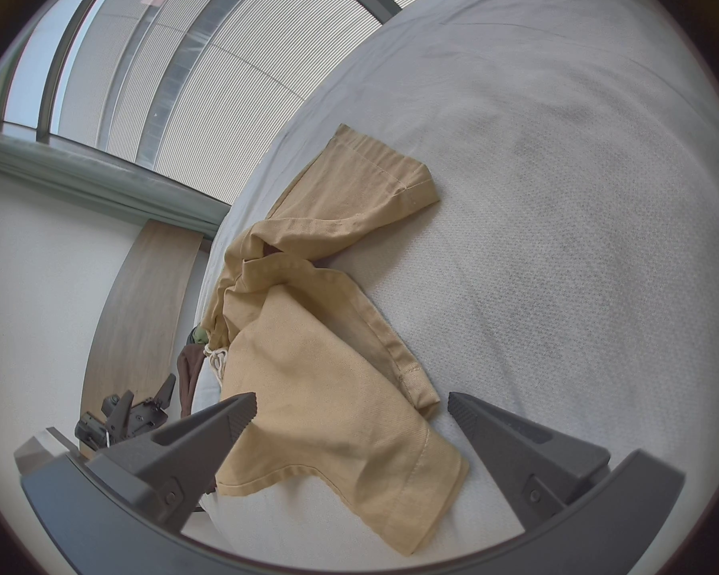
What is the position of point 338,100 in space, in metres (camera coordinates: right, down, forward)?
(-0.040, -0.384, 0.335)

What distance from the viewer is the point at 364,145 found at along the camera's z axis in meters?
0.184

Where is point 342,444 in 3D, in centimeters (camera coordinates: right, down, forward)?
(-0.8, 7.7, 8.6)

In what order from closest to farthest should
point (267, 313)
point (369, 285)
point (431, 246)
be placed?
point (431, 246)
point (369, 285)
point (267, 313)

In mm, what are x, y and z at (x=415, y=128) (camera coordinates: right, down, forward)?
(48, -134, 147)

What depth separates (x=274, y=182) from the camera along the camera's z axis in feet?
1.395

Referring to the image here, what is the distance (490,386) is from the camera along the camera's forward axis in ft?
0.253

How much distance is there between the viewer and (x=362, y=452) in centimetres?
8.1

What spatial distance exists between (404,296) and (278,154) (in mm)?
644

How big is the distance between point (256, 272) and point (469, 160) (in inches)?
7.13

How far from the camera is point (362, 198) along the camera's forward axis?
16.3 cm

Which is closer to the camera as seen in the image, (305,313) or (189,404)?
(305,313)

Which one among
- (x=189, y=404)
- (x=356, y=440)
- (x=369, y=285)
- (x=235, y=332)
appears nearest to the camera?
(x=356, y=440)

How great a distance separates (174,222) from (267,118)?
2.657ft

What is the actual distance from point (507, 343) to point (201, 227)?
149.4cm

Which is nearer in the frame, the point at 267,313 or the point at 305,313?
the point at 305,313

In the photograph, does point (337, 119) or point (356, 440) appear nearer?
point (356, 440)

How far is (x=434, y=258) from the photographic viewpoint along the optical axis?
4.39 inches

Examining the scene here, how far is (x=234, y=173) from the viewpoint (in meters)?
0.973

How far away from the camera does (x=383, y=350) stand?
12.0cm

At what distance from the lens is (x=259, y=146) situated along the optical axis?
905 millimetres

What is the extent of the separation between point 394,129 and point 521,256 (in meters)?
0.167

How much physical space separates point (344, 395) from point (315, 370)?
0.088 feet
